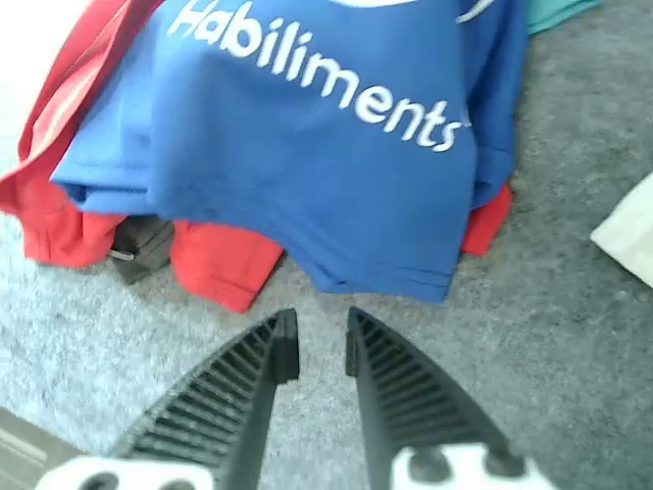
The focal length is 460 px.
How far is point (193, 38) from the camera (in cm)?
18.5
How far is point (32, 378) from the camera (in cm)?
31.8
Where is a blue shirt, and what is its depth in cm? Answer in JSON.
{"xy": [306, 152], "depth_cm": 19.6}
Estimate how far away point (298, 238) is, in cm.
22.5
